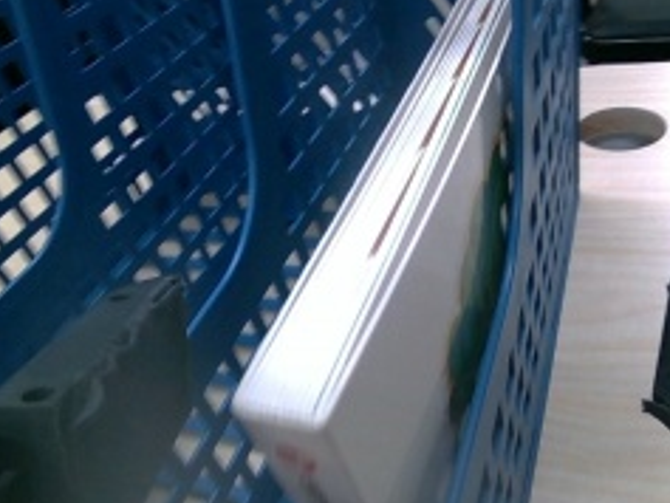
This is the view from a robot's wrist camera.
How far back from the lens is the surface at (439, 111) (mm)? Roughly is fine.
135 millimeters.
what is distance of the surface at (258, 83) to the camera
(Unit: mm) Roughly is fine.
199 millimeters.
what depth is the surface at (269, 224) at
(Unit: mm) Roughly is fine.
208 millimeters.
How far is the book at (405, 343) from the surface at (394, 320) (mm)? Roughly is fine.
7 millimeters.
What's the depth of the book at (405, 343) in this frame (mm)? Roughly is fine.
107 millimeters.
